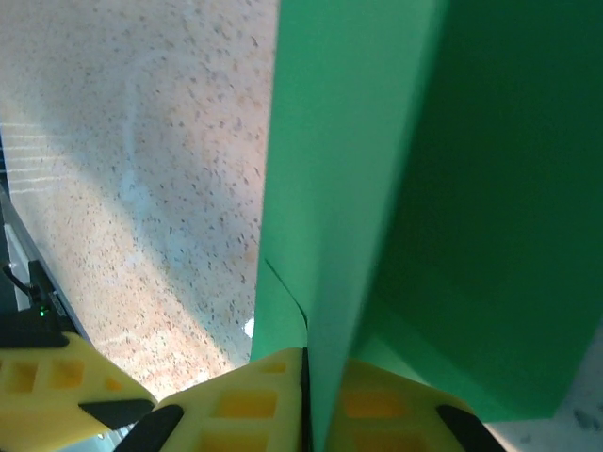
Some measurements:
> How far back from the lens is the spot at column 507, row 219 in inches? Tell me briefly.
It's about 2.9 in away.
> From the spot at column 427, row 191, how far is the spot at column 480, row 33 in inches? Tell me briefly.
My estimate is 1.2 in.
> Which is at less depth: the spot at column 263, row 103 or the spot at column 427, row 120? Tell me briefly.
It's the spot at column 427, row 120.
> Which is farther out, the spot at column 427, row 191 or the spot at column 236, row 75? Tell me briefly.
The spot at column 236, row 75 is further.
> how far away is the spot at column 142, row 223 from the camera in this shot
(Unit: inches) Tell me briefly.
Somewhere near 8.1 in.
> What's the 3D distance the spot at column 236, row 75 to the spot at column 263, row 103 in inches? Tell me briefly.
approx 0.7 in
> How much distance separates the camera from the spot at column 480, row 33 in inches? Tell me briefly.
Estimated at 2.7 in.
> The spot at column 427, row 120 from the spot at column 507, row 219, distance in inches? Tell me briefly.
Best guess: 1.0 in.
